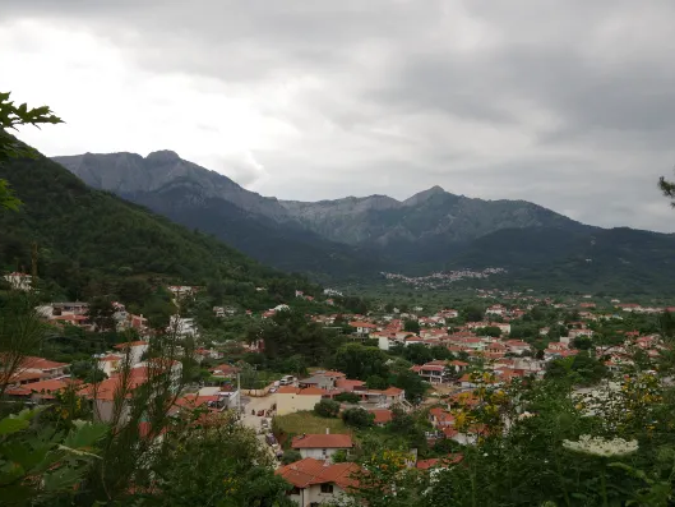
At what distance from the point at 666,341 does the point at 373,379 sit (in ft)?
94.0

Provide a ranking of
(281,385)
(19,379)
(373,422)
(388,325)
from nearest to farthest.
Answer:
(19,379)
(373,422)
(281,385)
(388,325)

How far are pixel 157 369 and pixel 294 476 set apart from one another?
11185 millimetres

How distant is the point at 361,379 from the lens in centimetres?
3455

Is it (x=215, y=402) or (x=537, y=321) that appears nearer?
(x=215, y=402)

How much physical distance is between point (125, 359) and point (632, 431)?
10.6 ft

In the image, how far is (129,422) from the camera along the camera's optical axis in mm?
2673

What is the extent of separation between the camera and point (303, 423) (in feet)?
77.9

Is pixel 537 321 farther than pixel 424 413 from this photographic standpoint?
Yes

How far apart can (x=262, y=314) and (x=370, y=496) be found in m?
51.1

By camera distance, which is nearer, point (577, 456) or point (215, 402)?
point (577, 456)

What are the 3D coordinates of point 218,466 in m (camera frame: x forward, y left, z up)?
(3.61, 0.83, -1.49)

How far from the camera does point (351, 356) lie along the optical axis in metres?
36.2

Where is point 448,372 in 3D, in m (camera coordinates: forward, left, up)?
(35.26, -7.50, -8.04)

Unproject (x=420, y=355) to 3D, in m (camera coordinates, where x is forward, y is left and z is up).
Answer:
(42.75, -6.80, -8.39)

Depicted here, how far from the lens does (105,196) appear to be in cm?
7175

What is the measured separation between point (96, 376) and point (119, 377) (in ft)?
0.53

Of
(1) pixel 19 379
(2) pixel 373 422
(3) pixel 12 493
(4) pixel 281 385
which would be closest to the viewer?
(3) pixel 12 493

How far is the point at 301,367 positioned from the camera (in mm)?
35094

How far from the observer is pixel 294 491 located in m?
12.9

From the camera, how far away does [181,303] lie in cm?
357

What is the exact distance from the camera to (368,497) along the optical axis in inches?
134

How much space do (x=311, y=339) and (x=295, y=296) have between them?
27.4 metres
